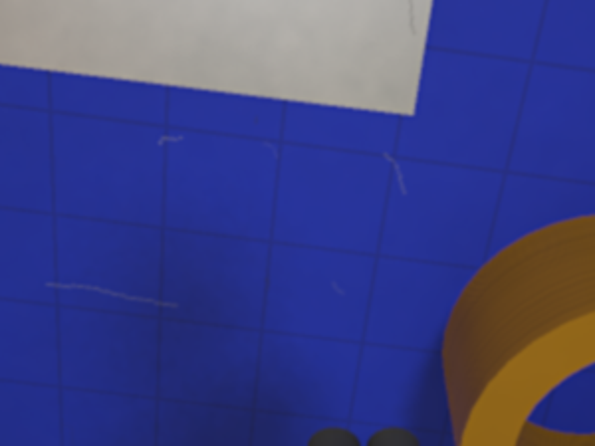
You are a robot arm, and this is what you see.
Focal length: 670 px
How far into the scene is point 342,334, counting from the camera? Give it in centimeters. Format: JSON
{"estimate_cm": 23.9}
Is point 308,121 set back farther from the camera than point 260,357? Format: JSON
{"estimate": false}
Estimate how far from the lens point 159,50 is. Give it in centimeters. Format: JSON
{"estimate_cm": 19.9}
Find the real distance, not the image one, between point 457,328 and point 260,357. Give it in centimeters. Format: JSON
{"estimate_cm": 7.1}
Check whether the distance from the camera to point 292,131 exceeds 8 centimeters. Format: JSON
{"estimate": true}
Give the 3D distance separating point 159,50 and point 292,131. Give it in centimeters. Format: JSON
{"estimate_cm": 4.6}
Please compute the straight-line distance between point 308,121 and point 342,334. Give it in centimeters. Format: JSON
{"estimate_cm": 7.9}
